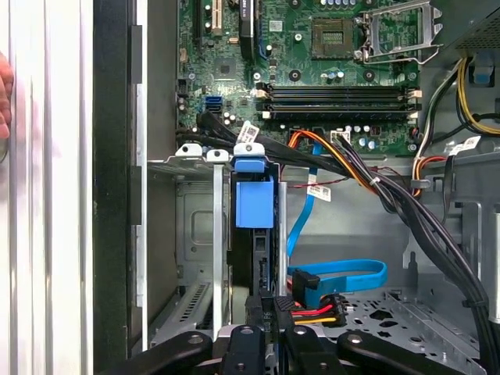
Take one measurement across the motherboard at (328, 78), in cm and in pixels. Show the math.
Real size: about 24.4 cm
Endpoints: (179, 78), (419, 78)
Size in the image = 419 - 179 = 240 px
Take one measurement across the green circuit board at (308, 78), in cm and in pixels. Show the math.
Real size: about 24.3 cm
Endpoints: (180, 78), (419, 78)
Size in the image = 419 - 180 = 239 px
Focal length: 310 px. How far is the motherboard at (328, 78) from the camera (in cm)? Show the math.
Depth = focal length * real size / size in the image = 310 * 24.4 / 240 = 31.5 cm
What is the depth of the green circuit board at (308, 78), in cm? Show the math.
Depth = focal length * real size / size in the image = 310 * 24.3 / 239 = 31.5 cm
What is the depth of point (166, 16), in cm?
27.0
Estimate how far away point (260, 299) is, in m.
0.157
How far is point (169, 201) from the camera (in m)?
0.300
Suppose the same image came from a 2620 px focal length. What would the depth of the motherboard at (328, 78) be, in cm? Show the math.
Depth = focal length * real size / size in the image = 2620 * 24.4 / 240 = 266.4 cm
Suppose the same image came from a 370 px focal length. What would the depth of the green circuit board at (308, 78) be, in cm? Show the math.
Depth = focal length * real size / size in the image = 370 * 24.3 / 239 = 37.6 cm
